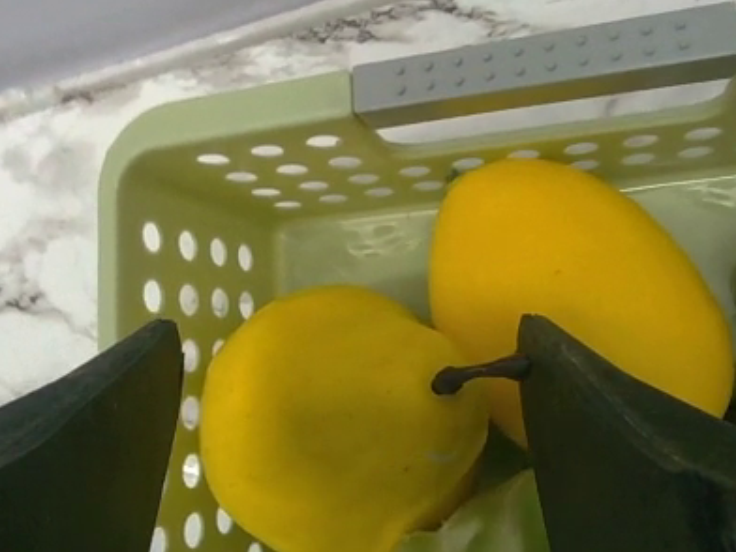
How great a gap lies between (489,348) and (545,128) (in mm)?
57

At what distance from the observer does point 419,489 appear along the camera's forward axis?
6.25 inches

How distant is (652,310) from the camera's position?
159mm

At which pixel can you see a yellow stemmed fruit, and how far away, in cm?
(337,430), 15.9 cm

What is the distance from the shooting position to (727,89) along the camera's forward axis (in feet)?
0.516

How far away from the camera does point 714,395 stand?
15.9cm

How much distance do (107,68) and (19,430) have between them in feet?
0.740

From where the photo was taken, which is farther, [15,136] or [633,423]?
[15,136]

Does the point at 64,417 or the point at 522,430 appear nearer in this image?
the point at 64,417

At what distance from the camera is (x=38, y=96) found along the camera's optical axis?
0.960 ft

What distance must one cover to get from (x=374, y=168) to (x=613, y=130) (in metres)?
0.061

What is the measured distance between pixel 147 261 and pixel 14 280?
0.131 metres

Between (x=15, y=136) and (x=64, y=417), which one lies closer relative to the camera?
(x=64, y=417)

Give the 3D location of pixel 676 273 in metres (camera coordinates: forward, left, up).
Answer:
(0.163, -0.069, 0.001)

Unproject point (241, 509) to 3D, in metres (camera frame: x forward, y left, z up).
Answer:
(0.173, 0.029, -0.054)

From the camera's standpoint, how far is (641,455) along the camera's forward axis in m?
0.079

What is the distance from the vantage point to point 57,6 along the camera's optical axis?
0.254m

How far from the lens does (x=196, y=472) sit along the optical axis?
7.64 inches
